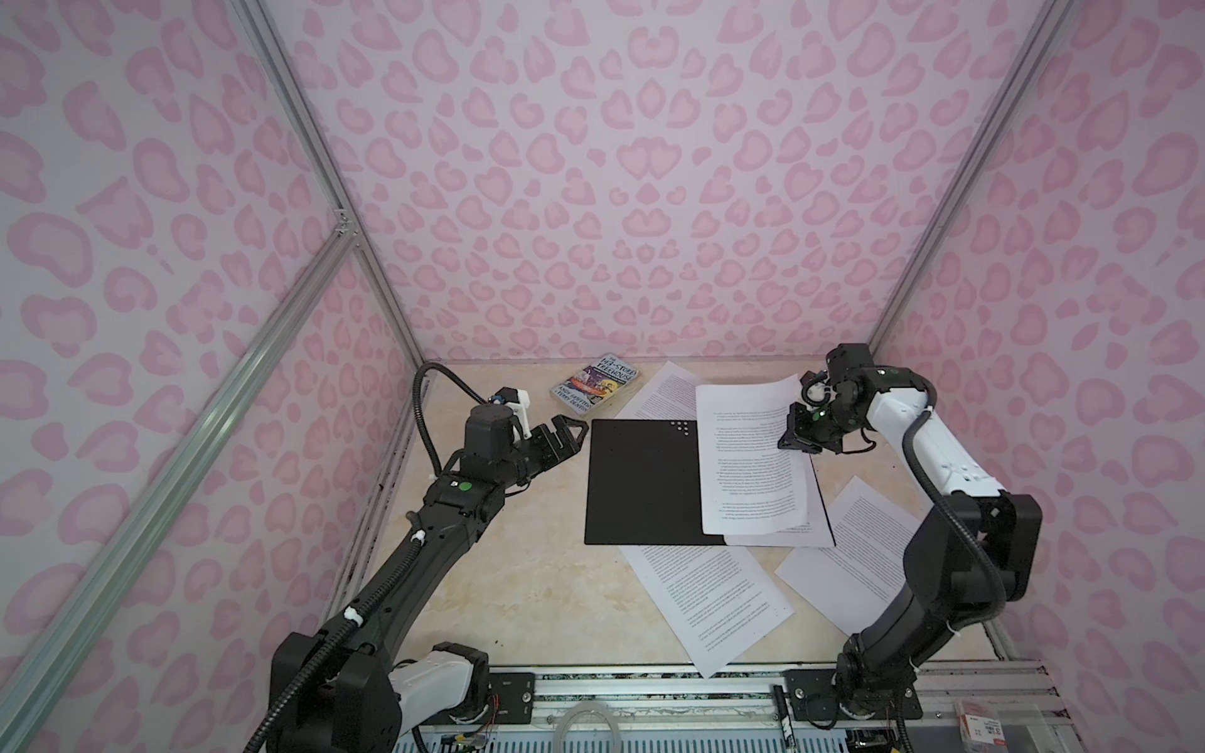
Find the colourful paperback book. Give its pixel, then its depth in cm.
(598, 381), 115.9 cm
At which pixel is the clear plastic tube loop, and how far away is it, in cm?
(617, 740), 71.2 cm
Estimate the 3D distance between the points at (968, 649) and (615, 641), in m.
0.600
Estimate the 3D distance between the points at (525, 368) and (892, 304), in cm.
91.6
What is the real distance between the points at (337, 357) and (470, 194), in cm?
41.9
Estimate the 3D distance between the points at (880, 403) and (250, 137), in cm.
100.2
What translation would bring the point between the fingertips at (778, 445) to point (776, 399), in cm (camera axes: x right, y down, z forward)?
1.4, -8.6, 5.5
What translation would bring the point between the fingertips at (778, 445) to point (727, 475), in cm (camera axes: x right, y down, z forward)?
-9.5, 5.7, 0.1
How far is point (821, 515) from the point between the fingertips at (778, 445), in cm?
20.2
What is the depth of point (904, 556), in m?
0.535
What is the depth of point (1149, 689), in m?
0.623
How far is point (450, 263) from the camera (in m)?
1.051
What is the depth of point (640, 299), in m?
1.131
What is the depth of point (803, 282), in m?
1.103
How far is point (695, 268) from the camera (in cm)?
106.9
